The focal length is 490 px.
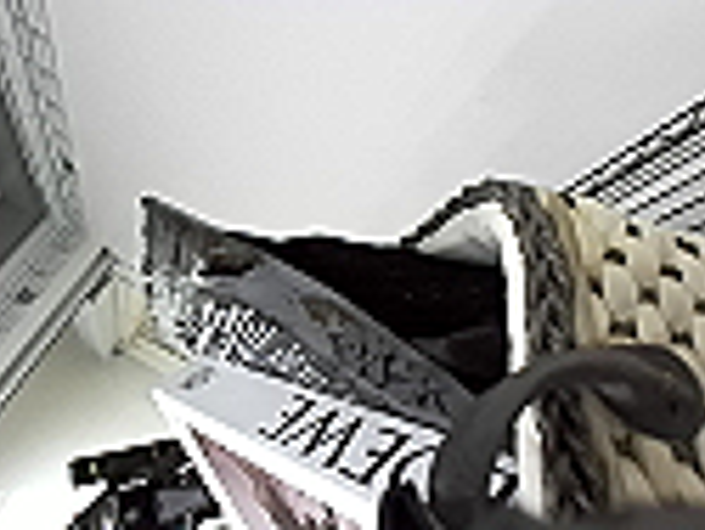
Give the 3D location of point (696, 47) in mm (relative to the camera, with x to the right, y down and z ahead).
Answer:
(324, -204, 461)

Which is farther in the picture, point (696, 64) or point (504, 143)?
point (504, 143)

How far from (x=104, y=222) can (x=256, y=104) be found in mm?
829

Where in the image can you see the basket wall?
(696, 352)

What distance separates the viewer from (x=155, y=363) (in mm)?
2649

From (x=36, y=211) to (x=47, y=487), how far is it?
5.304ft

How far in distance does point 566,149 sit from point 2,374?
145.5 centimetres

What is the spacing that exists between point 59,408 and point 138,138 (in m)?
2.034

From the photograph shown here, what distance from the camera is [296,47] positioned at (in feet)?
2.131

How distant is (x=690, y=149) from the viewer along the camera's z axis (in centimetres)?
51.7

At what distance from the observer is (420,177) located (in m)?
0.723

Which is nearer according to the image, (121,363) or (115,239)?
(115,239)

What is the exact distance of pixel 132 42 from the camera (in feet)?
2.516

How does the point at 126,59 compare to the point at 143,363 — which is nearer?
the point at 126,59

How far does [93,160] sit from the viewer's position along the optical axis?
43.94 inches

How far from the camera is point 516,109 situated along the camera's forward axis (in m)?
0.566

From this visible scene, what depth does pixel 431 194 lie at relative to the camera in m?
0.742

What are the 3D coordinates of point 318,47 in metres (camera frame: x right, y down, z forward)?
(-0.043, -0.279, 0.635)
